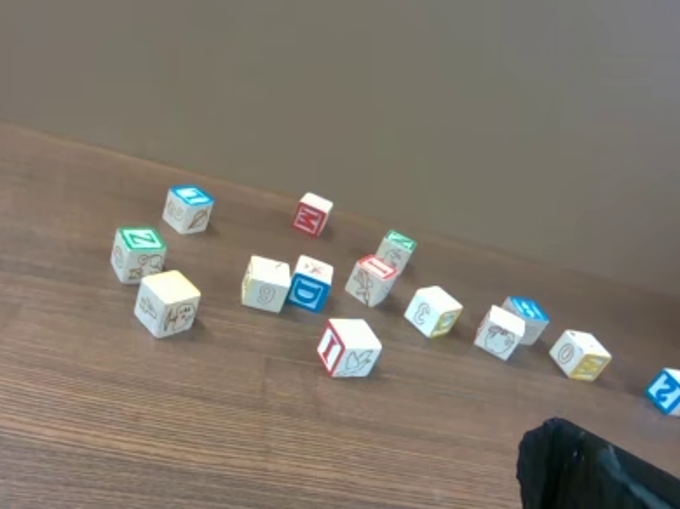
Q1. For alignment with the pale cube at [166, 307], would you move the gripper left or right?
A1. Left, as far as I can tell.

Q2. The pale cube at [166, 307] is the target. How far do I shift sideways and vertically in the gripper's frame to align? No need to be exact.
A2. It's 2 inches to the left and 5 inches down in the gripper's frame.

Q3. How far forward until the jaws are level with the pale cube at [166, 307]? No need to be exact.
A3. 9 inches from the fingertips.

